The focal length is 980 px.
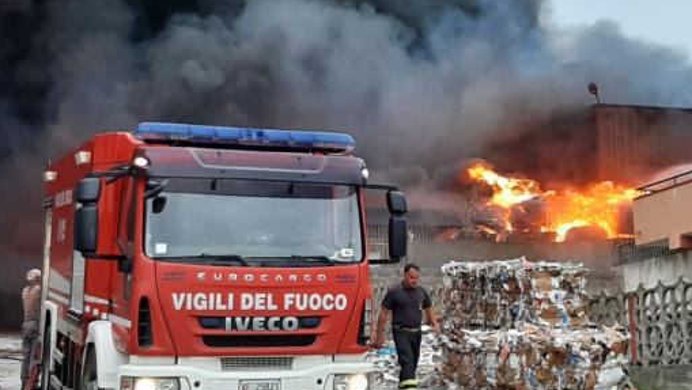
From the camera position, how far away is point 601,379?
35.1 ft

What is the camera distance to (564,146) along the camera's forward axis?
29833 millimetres

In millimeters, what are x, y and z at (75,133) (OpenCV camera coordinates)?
(-7596, -1735, 28075)

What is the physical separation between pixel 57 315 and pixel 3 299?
17.9 metres

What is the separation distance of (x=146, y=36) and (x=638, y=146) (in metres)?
15.1

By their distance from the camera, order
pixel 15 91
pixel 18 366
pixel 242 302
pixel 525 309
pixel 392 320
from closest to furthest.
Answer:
pixel 242 302, pixel 392 320, pixel 525 309, pixel 18 366, pixel 15 91

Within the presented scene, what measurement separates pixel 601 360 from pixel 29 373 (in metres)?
6.45

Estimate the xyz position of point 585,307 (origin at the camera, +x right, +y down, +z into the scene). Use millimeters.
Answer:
(3214, 1517, 12977)

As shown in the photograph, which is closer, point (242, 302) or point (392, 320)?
point (242, 302)

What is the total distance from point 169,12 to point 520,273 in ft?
67.1

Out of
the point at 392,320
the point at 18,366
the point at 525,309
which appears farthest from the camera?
the point at 18,366

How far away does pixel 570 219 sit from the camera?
27931 millimetres

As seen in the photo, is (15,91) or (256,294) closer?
(256,294)

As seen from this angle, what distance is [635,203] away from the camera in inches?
744

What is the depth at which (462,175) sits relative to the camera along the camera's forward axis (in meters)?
29.8

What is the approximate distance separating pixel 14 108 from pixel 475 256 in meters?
13.8

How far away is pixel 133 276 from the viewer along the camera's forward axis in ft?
22.6

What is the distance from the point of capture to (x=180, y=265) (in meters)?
6.80

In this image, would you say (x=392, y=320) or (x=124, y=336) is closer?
(x=124, y=336)

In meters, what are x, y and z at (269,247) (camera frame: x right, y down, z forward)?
(-0.54, 0.38, 7.04)

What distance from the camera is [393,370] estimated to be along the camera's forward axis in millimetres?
13858

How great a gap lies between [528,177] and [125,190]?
76.1ft

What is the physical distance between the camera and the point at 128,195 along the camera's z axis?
7.29 metres
